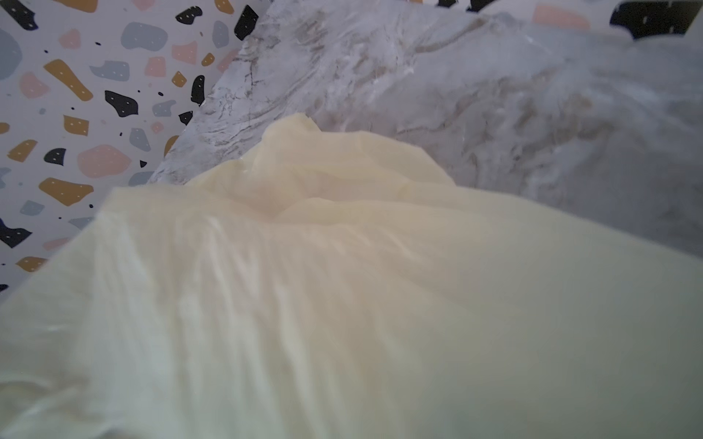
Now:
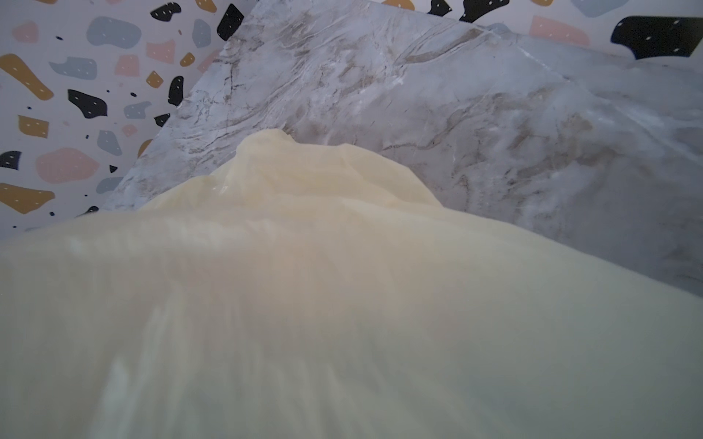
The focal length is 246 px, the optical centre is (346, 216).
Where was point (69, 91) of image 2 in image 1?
[106, 92]
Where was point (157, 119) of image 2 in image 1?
[181, 116]
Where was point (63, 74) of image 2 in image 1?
[100, 77]
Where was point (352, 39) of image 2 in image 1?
[364, 33]
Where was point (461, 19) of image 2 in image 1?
[468, 9]
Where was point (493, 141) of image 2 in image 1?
[499, 122]
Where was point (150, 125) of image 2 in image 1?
[175, 122]
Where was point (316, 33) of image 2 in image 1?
[330, 29]
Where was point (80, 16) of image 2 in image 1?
[116, 22]
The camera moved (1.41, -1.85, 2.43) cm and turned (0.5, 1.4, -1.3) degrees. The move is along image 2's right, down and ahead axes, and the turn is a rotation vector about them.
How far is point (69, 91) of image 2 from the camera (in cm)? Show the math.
Same point in image 1: (106, 92)
Lens distortion: small, but non-square pixels can throw off triangulation
Estimated depth ≈ 33.3 cm
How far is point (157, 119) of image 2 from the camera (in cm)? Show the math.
Same point in image 1: (181, 116)
Lens distortion: small
Without the rotation = (181, 116) rotated by (-0.5, -1.4, 1.3) degrees = (175, 113)
Disparity in x = 175 − 157 = 18 px
Pixels from centre = 175 − 346 = -171 px
Depth = (focal length × move right − pixels from centre × move ahead) / disparity = (246 × 1.41 − (-171) × 2.43) / 18 = (346.86 − (-415.53)) / 18 = 762.39 / 18 = 42.4 cm
